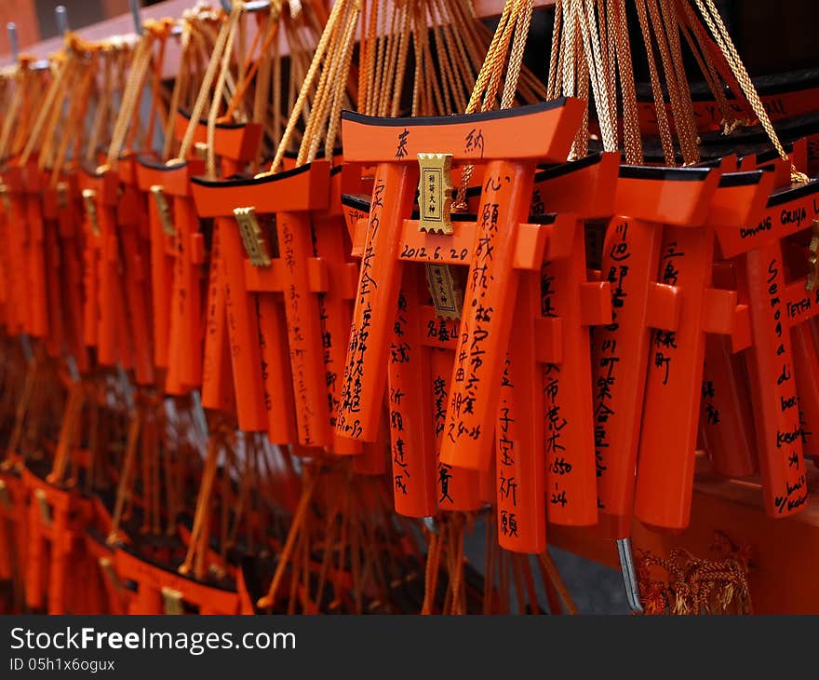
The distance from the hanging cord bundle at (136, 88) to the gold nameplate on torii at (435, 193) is 441 mm.
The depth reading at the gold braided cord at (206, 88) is 894 mm.
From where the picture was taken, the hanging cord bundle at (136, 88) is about 1018 mm away.
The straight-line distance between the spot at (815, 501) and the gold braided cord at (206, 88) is 435 mm.
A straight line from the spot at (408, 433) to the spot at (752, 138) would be 228 mm long.
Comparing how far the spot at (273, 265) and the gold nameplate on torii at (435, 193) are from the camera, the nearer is the gold nameplate on torii at (435, 193).
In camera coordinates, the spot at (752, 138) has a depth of 734 mm.
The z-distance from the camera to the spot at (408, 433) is 708 mm.
